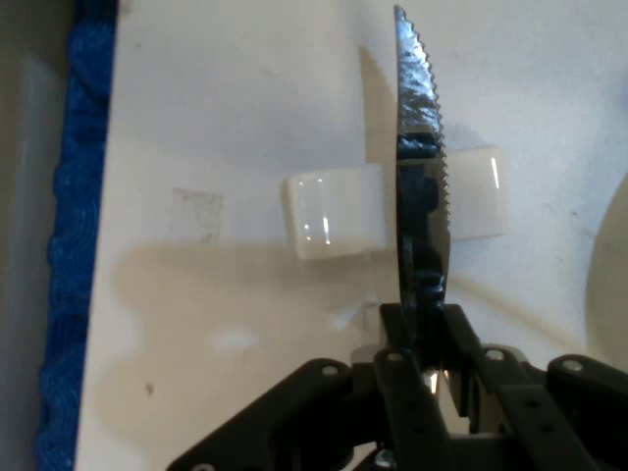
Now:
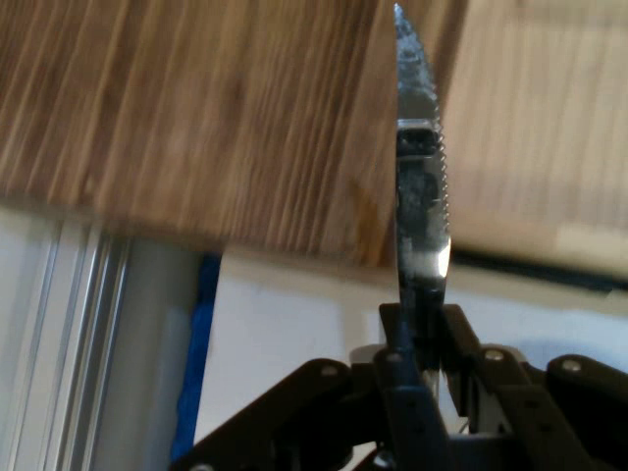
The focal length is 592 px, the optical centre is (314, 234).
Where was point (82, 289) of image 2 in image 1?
out of view
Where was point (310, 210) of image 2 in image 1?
out of view
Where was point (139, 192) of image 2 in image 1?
out of view
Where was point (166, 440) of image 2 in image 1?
[37, 245]
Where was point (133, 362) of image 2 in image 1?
out of view
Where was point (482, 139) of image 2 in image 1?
out of view
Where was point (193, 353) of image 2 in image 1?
[74, 115]
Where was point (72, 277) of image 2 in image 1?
out of view
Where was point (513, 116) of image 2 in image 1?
out of view
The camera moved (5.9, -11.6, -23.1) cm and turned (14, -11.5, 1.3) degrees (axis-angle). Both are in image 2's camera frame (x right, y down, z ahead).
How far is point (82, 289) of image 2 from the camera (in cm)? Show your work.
Match in image 1: out of view, so can't triangulate
Depth by eye: about 52.7 cm
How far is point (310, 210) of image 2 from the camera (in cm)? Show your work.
Match in image 1: out of view, so can't triangulate
Depth by eye: about 34.6 cm
